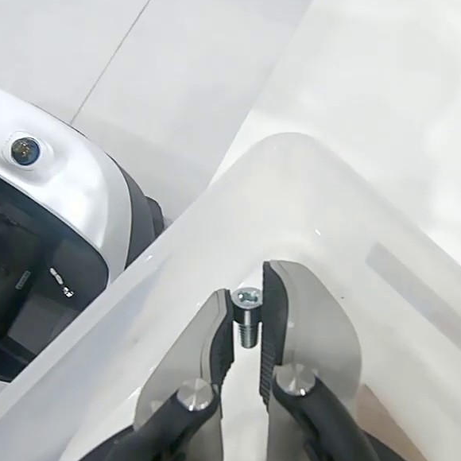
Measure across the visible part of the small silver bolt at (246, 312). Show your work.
Actual size ≈ 2.0 cm
Edge pixels: (246, 285), (246, 348)
Size in the image = 348 - 285 = 63 px
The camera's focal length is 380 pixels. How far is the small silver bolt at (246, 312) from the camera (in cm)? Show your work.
Depth = focal length * actual size / size in the image = 380 * 2.0 / 63 = 12.1 cm
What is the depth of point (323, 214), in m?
0.24
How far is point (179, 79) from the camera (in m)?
1.10
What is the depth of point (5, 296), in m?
0.72
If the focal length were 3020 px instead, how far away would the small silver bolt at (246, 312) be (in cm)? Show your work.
Depth = focal length * actual size / size in the image = 3020 * 2.0 / 63 = 95.9 cm
